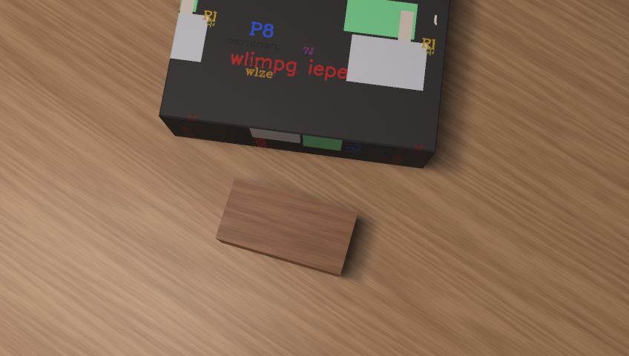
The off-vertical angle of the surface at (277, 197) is 90°.
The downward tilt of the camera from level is 78°.
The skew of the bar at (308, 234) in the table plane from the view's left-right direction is 16°.
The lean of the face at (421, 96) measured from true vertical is 90°.
